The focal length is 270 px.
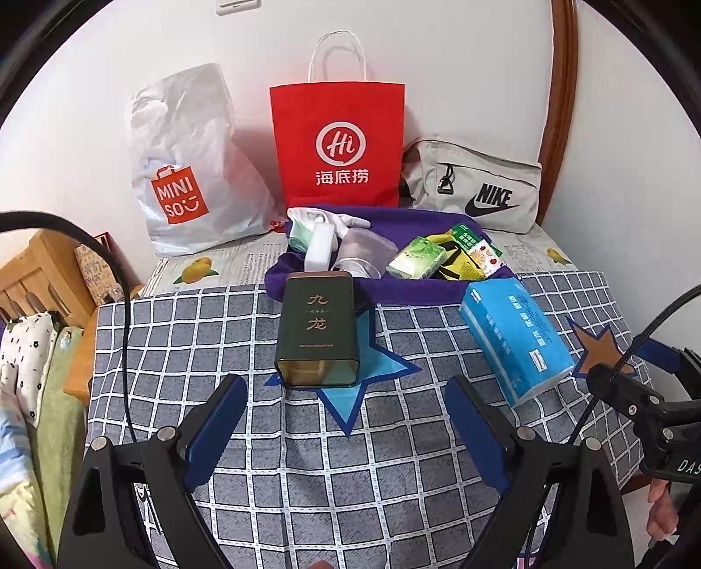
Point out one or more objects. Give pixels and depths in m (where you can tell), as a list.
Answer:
- white Miniso bag (188, 174): 0.319 m
- clear plastic pouch (364, 254)
- red paper bag (338, 144): 0.409 m
- small green tissue packet (416, 262): 0.365 m
- white spray bottle (321, 250): 0.350 m
- white glove (346, 221): 0.464 m

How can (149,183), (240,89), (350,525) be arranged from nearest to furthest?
(350,525), (149,183), (240,89)

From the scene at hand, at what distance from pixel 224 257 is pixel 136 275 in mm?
479

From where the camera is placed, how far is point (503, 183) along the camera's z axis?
0.455 meters

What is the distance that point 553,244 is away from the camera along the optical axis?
0.507 metres

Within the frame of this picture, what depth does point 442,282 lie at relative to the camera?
0.341m

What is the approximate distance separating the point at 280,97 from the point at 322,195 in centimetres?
20.7

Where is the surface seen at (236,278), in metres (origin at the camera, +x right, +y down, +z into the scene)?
(-0.174, -0.041, 0.403)

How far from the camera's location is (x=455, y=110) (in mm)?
473

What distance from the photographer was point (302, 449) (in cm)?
23.4

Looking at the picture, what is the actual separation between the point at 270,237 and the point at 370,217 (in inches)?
7.46

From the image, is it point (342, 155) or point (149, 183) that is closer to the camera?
point (149, 183)

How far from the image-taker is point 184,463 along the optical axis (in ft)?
0.194

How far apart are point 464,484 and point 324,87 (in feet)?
1.846

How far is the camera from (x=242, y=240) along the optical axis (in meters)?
0.475

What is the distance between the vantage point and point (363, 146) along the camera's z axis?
415 millimetres

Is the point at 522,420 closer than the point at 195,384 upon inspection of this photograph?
Yes

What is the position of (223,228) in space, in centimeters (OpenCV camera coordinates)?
(-21.1, -12.9, 41.7)
